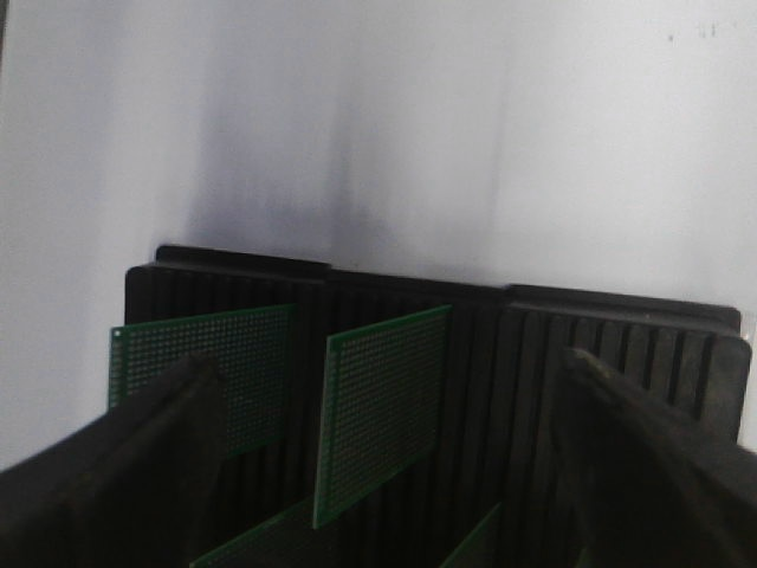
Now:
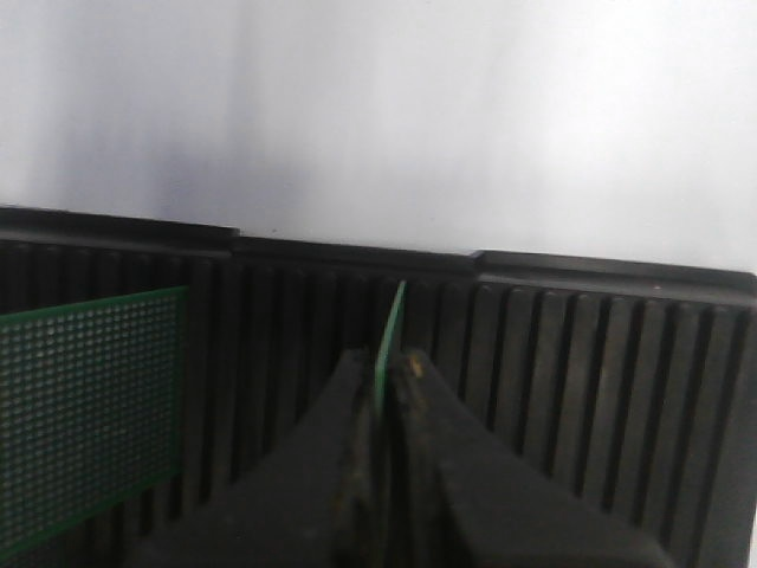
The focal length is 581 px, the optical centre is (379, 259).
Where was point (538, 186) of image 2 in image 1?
[560, 236]
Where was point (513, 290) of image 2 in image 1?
[529, 314]
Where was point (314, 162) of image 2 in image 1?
[387, 216]
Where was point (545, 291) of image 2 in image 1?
[555, 316]
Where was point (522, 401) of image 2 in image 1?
[536, 398]
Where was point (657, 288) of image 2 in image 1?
[647, 316]
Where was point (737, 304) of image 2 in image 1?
[705, 331]
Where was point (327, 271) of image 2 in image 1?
[392, 296]
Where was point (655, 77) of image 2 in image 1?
[655, 153]
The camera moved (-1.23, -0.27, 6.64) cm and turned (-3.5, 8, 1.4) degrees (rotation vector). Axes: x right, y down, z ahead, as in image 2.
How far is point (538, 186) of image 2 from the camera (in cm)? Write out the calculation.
In image 1: (560, 236)
Lens distortion: small
Without the rotation = (560, 236) rotated by (3.5, -8, -1.4) degrees = (474, 198)
Parallax in x = 474 - 538 = -64 px
Pixels from centre = 474 - 379 = 95 px
Depth = (focal length * move right - pixels from centre * move ahead) / parallax = (581 * (-1.23) - 95 * 6.64) / (-64) = (-714.63 - 630.8) / (-64) = -1345.43 / (-64) = 21.0 cm
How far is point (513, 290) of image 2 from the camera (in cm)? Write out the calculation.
In image 1: (529, 314)
Lens distortion: small
Without the rotation = (529, 314) rotated by (3.5, -8, -1.4) degrees = (445, 275)
Parallax in x = 445 - 513 = -68 px
Pixels from centre = 445 - 379 = 66 px
Depth = (focal length * move right - pixels from centre * move ahead) / parallax = (581 * (-1.23) - 66 * 6.64) / (-68) = (-714.63 - 438.24) / (-68) = -1152.87 / (-68) = 17.0 cm
